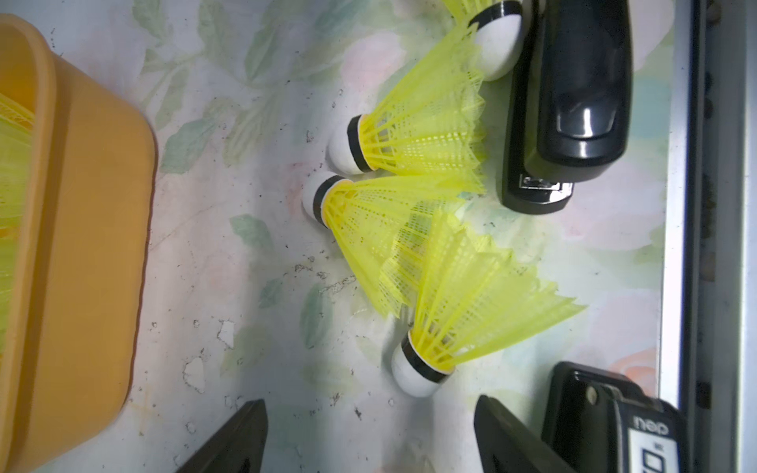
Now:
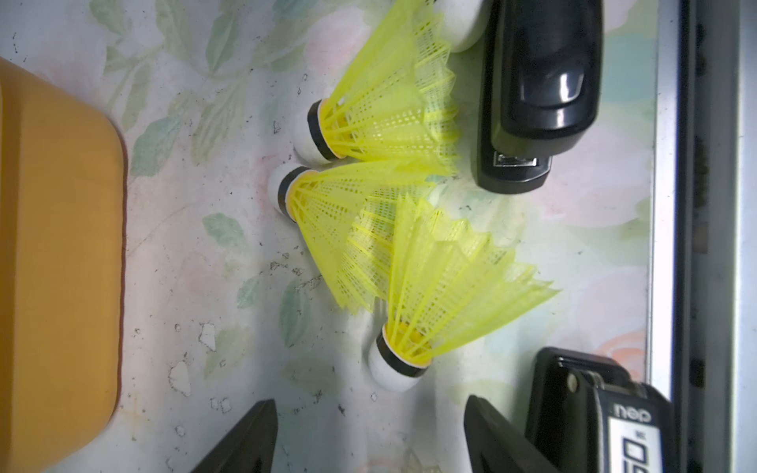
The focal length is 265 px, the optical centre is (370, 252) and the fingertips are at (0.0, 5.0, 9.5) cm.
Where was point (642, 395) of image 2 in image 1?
[659, 409]
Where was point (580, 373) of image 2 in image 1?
[599, 386]
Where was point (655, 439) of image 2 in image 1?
[672, 451]
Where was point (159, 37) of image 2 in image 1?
[199, 44]
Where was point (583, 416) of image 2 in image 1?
[603, 426]
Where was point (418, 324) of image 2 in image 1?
[450, 330]
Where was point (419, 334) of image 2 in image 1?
[449, 340]
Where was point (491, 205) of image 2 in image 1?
[514, 223]
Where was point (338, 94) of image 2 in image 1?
[381, 111]
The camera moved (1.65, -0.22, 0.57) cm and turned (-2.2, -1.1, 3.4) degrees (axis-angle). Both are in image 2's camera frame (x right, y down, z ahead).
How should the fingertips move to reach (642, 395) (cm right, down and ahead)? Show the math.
Same point in image 1: (659, 409)
Lens distortion: small
Corrected for the turn = (659, 409) rotated by (2.2, 1.1, -3.4) degrees = (673, 381)
Disparity in x = 673 - 642 = 31 px
Pixels from centre = 673 - 370 = 303 px
Depth = (focal length * move right - pixels from centre * move ahead) / disparity = (265 * 1.65 - 303 * 0.57) / 31 = (437.25 - 172.71) / 31 = 264.54 / 31 = 8.5 cm
Right of the camera ~ 8.8 cm
Down from the camera ~ 4.3 cm
Offset = (right, down, depth) - fingertips = (8.8, 4.3, 8.5) - (0.0, 5.0, 9.5) = (8.8, -0.7, -1.0) cm
Between the fingers? no
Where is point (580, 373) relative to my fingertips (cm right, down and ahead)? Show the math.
Same point in image 1: (599, 386)
Lens distortion: small
Corrected for the turn = (599, 386) rotated by (2.2, 1.1, -3.4) degrees = (611, 362)
Disparity in x = 611 - 580 = 31 px
Pixels from centre = 611 - 370 = 241 px
Depth = (focal length * move right - pixels from centre * move ahead) / disparity = (265 * 1.65 - 241 * 0.57) / 31 = (437.25 - 137.37) / 31 = 299.88 / 31 = 9.7 cm
Right of the camera ~ 7.7 cm
Down from the camera ~ 4.1 cm
Offset = (right, down, depth) - fingertips = (7.7, 4.1, 9.7) - (0.0, 5.0, 9.5) = (7.7, -0.9, 0.2) cm
Between the fingers? no
